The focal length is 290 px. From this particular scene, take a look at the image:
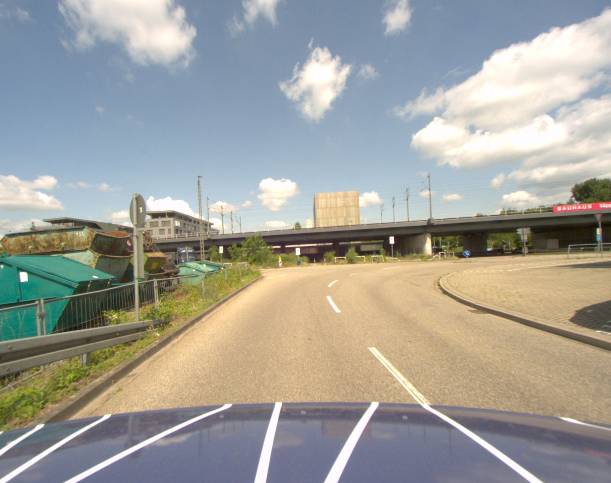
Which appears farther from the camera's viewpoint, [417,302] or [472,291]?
[472,291]

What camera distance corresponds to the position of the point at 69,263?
7.64 meters

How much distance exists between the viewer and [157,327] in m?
5.32

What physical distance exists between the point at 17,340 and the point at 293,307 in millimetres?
6674

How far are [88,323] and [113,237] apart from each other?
3539 mm

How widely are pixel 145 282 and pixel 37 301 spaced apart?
4706 mm

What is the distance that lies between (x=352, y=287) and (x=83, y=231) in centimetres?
1044

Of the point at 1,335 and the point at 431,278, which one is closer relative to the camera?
the point at 1,335

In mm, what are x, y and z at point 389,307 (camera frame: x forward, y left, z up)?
(8699, -2466, -1985)

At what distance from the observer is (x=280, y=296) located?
11.1 metres

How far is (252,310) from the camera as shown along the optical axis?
858 cm

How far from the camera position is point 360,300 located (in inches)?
390

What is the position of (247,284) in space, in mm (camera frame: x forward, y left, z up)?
(14964, 3191, -2333)

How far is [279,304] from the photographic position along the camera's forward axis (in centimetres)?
965

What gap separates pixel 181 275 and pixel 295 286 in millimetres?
7714

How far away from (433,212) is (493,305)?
48.1 m

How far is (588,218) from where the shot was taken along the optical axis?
52201 mm

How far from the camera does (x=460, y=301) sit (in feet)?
30.4

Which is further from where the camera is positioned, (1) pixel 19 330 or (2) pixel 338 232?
(2) pixel 338 232

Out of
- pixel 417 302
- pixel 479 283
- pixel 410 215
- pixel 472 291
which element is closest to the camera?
pixel 417 302

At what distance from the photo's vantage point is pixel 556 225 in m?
62.8

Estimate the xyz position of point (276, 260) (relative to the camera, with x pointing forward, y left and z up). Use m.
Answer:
(45.78, 5.00, -3.07)

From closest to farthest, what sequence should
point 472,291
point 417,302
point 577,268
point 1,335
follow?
1. point 1,335
2. point 417,302
3. point 472,291
4. point 577,268
